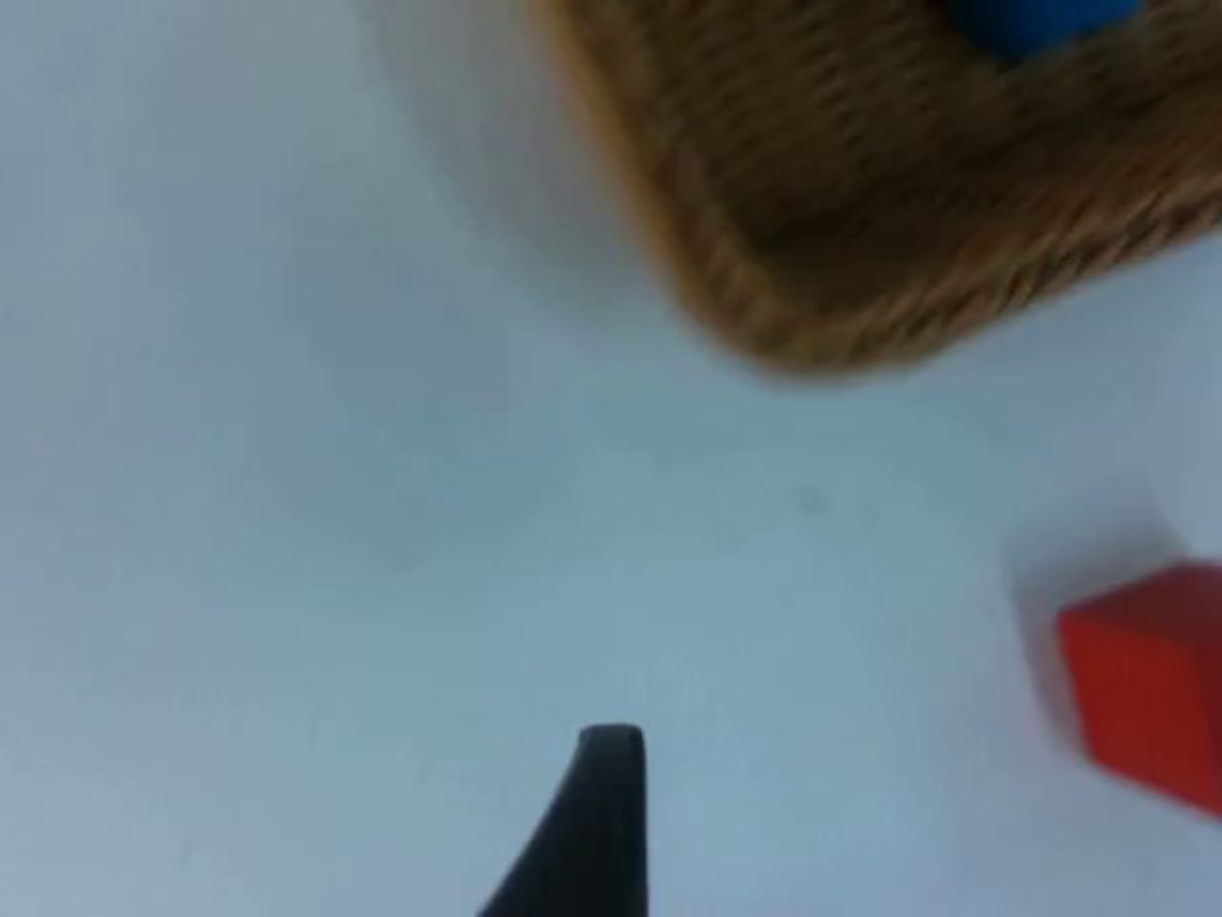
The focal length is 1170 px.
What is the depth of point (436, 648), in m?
0.267
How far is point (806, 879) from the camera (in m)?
0.296
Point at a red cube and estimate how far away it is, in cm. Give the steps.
Position in the image: (1158, 677)
Opposite edges: (1138, 579), (1138, 784)
Size in the image = 784 − 579 = 205 px
Real size ≈ 5.4 cm
Distance = focal length × real size ÷ size in the image = 1170 × 5.4 ÷ 205 = 30.8 cm
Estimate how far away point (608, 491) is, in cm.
27.8
